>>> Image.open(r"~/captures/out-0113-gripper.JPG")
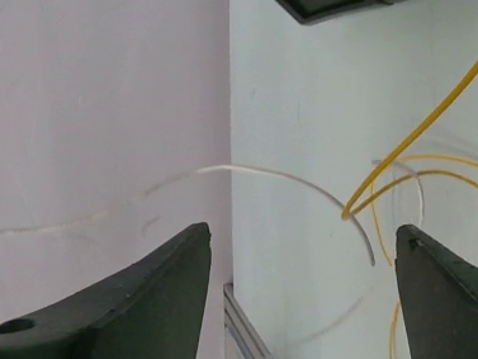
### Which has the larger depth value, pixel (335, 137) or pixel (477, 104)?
Pixel (335, 137).

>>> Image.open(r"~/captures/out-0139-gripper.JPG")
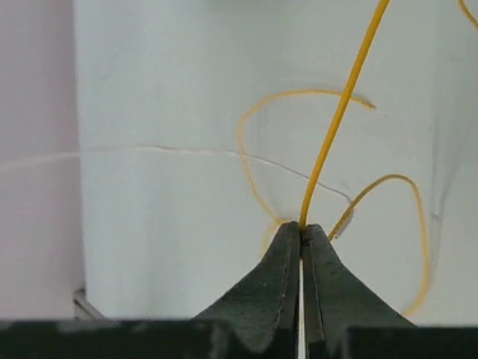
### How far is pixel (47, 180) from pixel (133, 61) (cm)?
Approximately 28.4 centimetres.

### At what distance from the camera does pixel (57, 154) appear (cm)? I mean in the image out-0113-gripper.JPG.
Approximately 70.7 centimetres.

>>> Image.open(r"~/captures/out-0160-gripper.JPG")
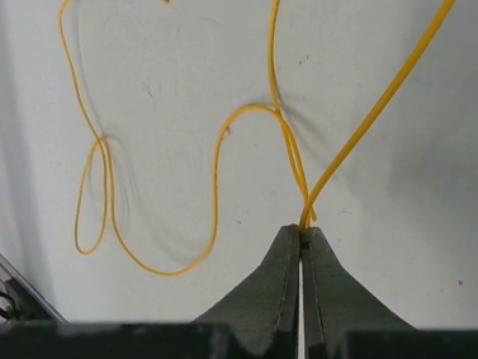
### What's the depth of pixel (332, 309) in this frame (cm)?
Approximately 8.2 centimetres.

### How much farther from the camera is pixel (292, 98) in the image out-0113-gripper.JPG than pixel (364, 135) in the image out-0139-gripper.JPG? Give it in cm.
19.8 centimetres.

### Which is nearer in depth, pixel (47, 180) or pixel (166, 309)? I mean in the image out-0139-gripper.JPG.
Pixel (166, 309).

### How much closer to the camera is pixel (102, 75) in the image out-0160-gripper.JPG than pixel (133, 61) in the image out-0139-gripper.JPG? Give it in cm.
24.3 centimetres.

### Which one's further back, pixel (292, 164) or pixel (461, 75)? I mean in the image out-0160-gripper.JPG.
Pixel (292, 164).

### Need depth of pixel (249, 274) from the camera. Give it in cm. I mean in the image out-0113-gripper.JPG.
Approximately 69.2 centimetres.

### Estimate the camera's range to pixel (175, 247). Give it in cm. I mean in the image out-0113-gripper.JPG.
Approximately 12.1 centimetres.

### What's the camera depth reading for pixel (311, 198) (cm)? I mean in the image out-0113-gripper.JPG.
Approximately 47.2 centimetres.

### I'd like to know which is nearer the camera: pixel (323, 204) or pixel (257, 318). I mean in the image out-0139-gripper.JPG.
Pixel (257, 318).

